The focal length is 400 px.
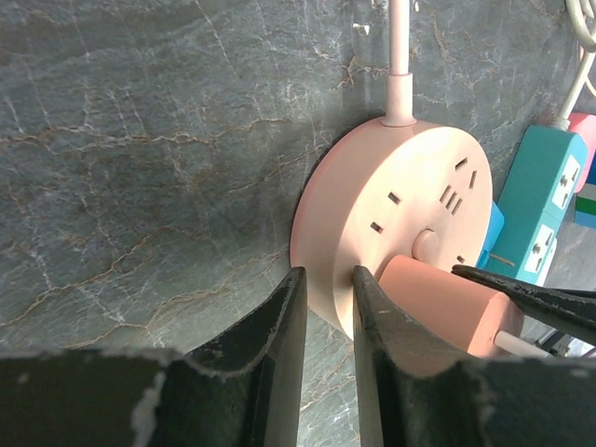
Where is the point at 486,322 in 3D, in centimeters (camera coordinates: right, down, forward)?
(5.9, 3.1, 12.1)

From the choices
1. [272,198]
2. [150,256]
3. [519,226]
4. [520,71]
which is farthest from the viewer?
[519,226]

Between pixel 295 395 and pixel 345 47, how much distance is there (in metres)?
0.121

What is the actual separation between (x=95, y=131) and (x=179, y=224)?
0.119 feet

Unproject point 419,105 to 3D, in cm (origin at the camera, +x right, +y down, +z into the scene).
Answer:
(5.8, -5.6, 18.6)

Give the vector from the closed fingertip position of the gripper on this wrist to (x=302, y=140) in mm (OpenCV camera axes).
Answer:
(-9, -50, 1)

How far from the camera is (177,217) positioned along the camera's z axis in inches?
5.10

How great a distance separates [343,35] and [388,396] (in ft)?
0.431

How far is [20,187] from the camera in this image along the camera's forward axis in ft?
0.337

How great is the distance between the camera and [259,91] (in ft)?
0.437

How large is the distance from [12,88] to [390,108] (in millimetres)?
115

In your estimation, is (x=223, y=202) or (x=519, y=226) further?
(x=519, y=226)

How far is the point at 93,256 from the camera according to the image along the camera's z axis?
11.8 centimetres

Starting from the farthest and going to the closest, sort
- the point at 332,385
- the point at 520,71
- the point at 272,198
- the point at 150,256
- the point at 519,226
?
the point at 519,226, the point at 520,71, the point at 332,385, the point at 272,198, the point at 150,256

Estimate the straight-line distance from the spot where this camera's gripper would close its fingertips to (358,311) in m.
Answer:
0.042

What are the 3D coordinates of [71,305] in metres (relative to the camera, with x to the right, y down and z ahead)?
(-0.063, 0.023, 0.118)

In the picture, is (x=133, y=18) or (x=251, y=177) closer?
(x=133, y=18)

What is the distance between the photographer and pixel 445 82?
0.193m

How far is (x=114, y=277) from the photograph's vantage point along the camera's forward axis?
124 millimetres

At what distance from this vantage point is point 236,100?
129 millimetres

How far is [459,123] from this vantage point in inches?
8.33

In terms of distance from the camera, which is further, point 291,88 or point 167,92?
point 291,88

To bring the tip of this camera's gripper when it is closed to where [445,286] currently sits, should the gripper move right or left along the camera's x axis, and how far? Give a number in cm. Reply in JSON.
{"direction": "right", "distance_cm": 3.9}

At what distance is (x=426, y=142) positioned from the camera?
14.8 centimetres

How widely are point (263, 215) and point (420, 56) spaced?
0.102 metres

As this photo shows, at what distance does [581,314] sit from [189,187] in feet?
0.427

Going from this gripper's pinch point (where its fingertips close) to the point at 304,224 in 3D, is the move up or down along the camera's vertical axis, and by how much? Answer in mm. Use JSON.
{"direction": "up", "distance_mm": 19}
